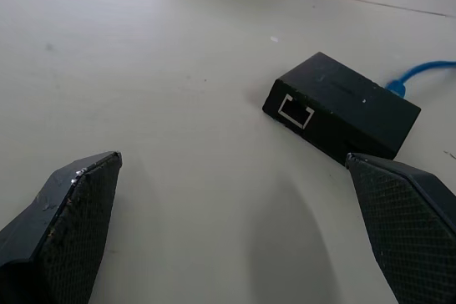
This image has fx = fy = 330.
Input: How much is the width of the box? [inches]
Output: Approx. 2.2 inches.
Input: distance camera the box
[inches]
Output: Approx. 5.4 inches.
